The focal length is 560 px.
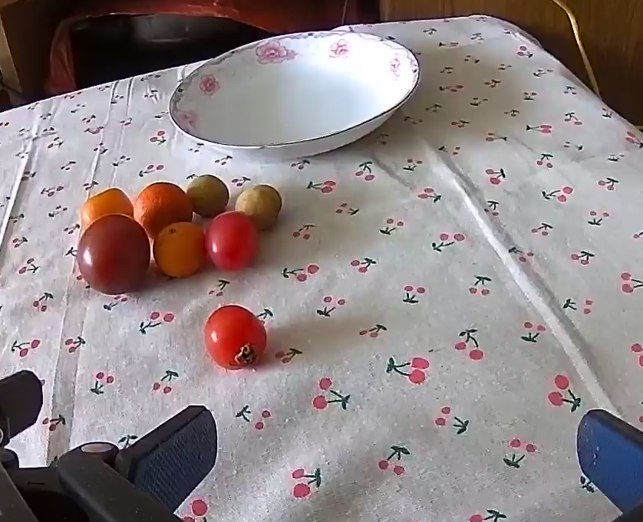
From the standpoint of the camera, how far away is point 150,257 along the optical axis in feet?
1.027

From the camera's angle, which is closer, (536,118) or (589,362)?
(589,362)

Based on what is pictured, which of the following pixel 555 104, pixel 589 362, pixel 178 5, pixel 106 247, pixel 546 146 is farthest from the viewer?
pixel 178 5

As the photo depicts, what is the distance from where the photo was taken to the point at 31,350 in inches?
10.69

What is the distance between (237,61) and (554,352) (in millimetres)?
340

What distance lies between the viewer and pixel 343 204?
12.99 inches

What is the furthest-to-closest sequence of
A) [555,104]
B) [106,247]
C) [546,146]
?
[555,104] > [546,146] > [106,247]

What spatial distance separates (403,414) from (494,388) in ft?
0.128

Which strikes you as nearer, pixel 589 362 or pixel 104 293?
pixel 589 362

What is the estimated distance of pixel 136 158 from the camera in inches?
15.72

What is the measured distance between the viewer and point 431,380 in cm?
23.1

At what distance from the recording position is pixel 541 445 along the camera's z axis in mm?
199

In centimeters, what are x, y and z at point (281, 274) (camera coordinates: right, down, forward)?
(-2.1, 0.7, 29.4)

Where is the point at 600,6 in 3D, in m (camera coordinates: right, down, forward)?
(0.270, -0.260, 0.480)

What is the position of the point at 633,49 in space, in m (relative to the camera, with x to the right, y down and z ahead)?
(0.319, -0.228, 0.504)

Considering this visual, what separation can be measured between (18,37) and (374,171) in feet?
1.425

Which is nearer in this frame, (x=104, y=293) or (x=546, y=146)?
(x=104, y=293)

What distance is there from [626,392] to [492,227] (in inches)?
4.72

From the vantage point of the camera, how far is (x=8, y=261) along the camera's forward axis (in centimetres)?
32.8

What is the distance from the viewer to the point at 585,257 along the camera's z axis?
26.8 cm

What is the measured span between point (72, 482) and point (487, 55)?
460mm

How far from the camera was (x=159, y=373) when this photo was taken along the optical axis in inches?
10.04

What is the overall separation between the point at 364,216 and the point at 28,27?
46.2cm
